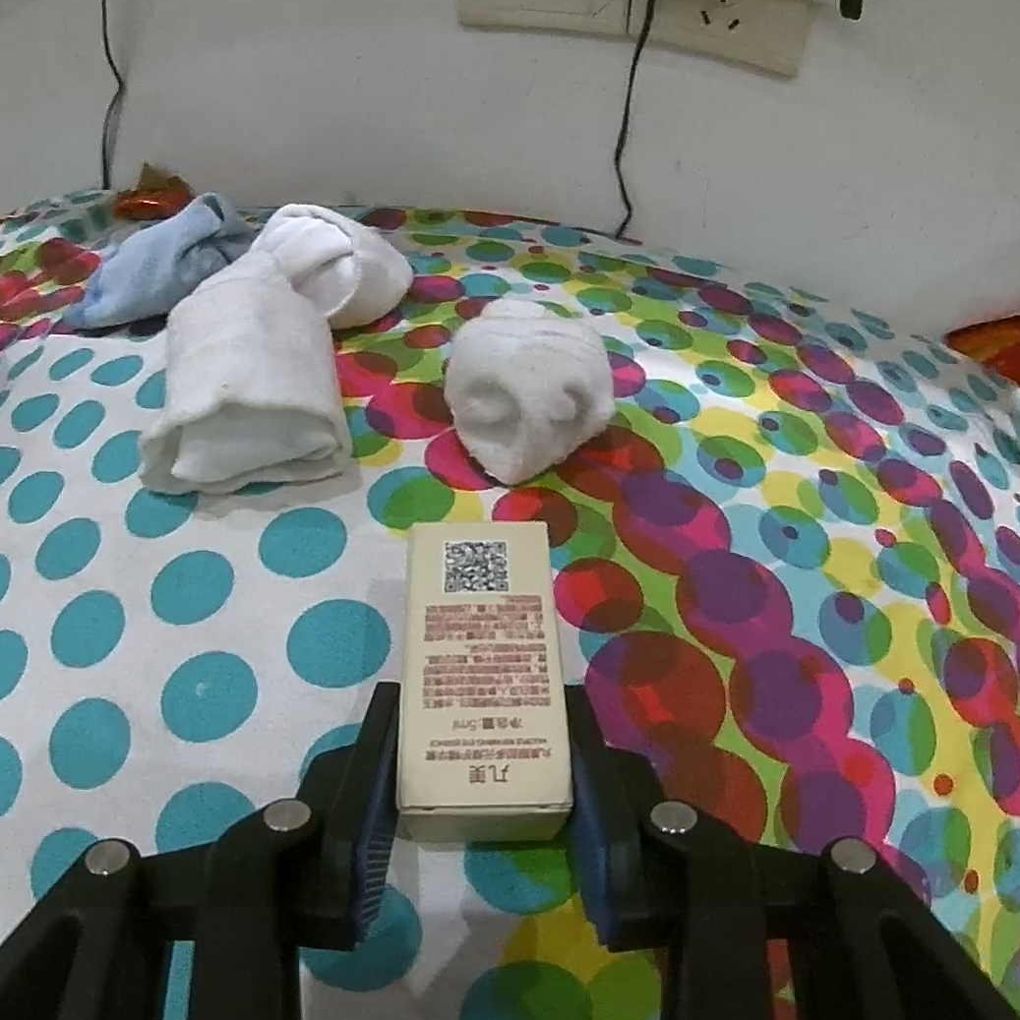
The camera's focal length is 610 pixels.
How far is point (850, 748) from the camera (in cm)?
12.2
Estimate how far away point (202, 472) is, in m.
0.154
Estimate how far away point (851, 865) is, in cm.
6.2
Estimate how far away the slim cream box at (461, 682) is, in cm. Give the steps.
Real span ≈ 2.8 cm
Endpoints: (402, 682), (562, 682)
Apparent span = 562 - 402 = 160 px
Distance from the camera = focal length · real span / apparent span = 610 · 2.8 / 160 = 10.7 cm
